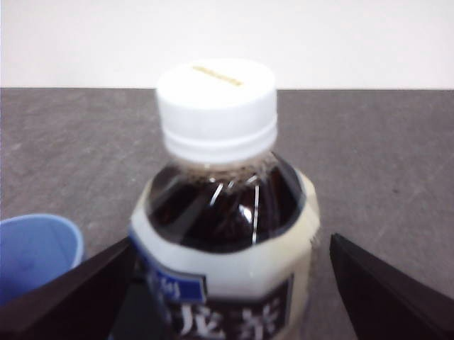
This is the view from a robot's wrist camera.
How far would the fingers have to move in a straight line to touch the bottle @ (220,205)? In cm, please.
The bottle @ (220,205) is 4.4 cm away.
